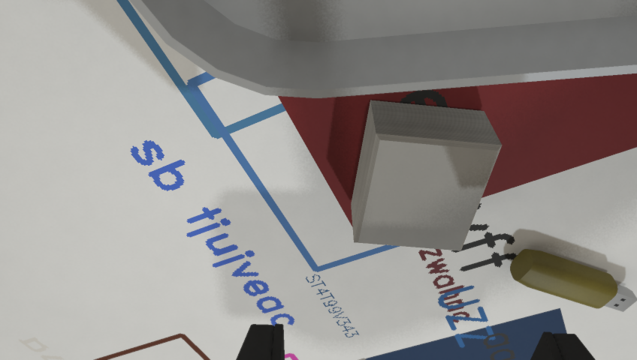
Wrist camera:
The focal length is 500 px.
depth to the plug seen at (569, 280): 0.187 m.
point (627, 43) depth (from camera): 0.122 m.
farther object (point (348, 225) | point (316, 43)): Point (348, 225).
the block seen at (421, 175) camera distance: 0.144 m.
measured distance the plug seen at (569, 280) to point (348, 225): 0.085 m.
